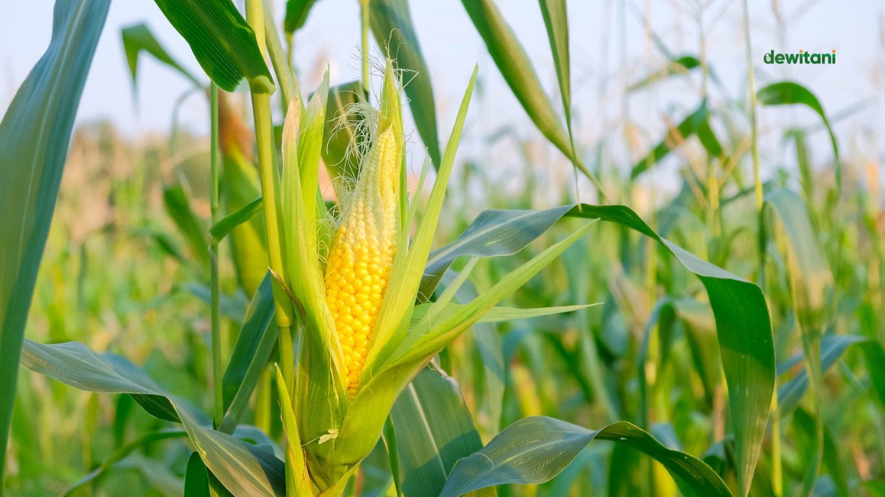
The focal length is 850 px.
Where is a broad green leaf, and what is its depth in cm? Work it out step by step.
Location: (723, 303)
Opposite edges: (492, 212), (773, 376)
Size in pixels = √((773 - 492)² + (376 - 212)²) = 325 px
Actual size ≈ 22.0 cm
Distance = focal length · actual size / size in pixels = 850 · 22.0 / 325 = 57.5 cm
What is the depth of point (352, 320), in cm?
45.2
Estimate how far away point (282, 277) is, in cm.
45.2
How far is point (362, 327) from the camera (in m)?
0.45
